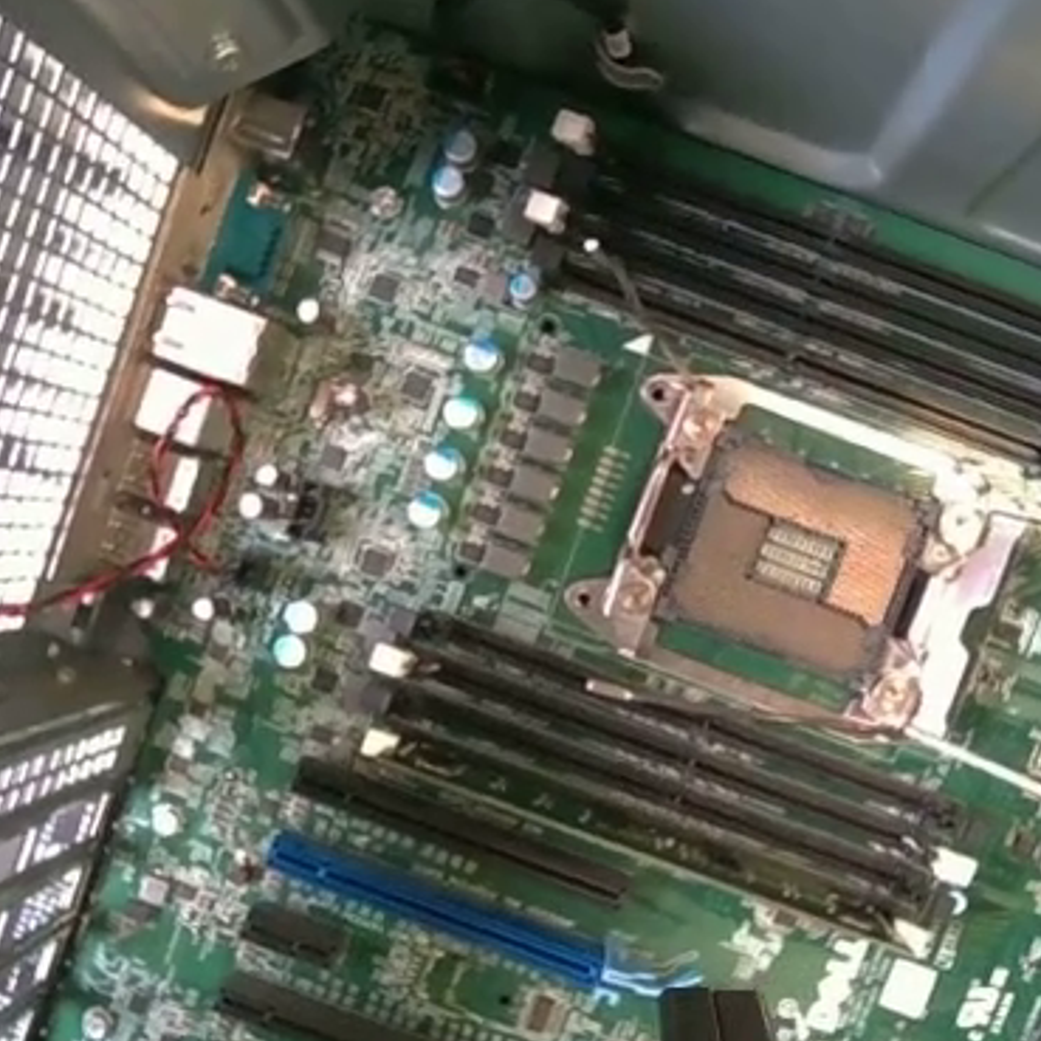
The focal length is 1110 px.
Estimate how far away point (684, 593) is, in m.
0.284
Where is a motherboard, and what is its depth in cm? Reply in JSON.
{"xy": [418, 469], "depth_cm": 28.6}
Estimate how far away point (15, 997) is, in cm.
27.3
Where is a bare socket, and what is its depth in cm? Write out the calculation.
Position in the image: (799, 559)
Edges: (694, 521), (901, 597)
Apparent size = sqrt((901 - 694)^2 + (597 - 521)^2) = 221 px
Actual size ≈ 5.6 cm
Depth = focal length * actual size / apparent size = 1110 * 5.6 / 221 = 28.1 cm
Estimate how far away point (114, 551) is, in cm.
27.3
